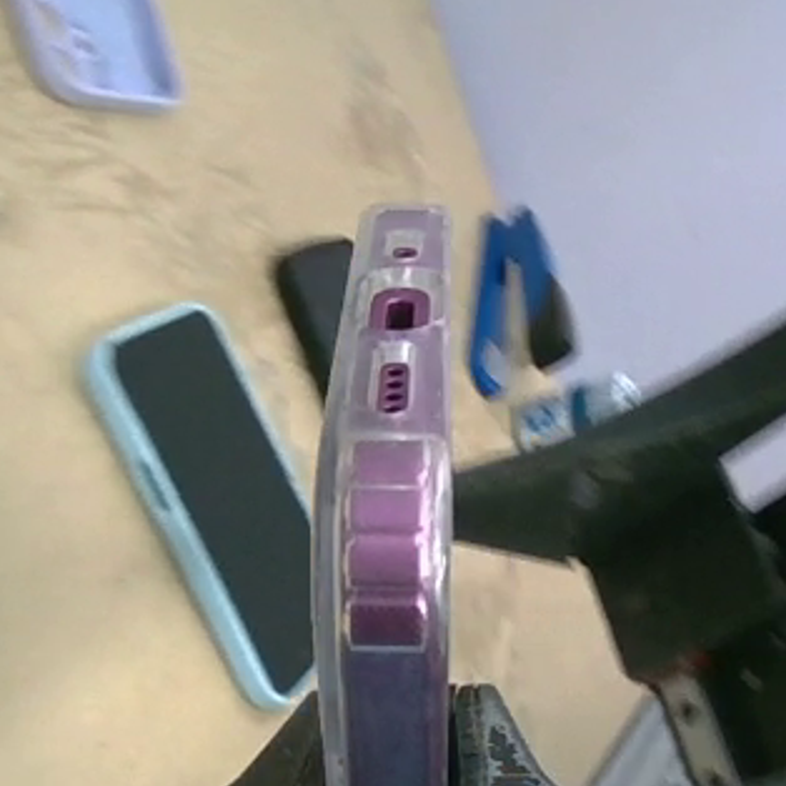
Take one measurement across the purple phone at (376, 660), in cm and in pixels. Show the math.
Physical span ≈ 1.1 cm
Edge pixels: (315, 660), (446, 661)
Span in pixels = √((446 - 315)² + (661 - 660)²) = 131 px
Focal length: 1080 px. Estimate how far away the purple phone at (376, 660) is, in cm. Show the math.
Depth = focal length · physical span / span in pixels = 1080 · 1.1 / 131 = 9.1 cm
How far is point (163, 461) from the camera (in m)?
0.38
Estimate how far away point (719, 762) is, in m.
0.27
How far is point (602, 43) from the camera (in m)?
0.74
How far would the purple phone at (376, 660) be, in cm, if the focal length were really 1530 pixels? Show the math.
Depth = focal length · physical span / span in pixels = 1530 · 1.1 / 131 = 12.8 cm
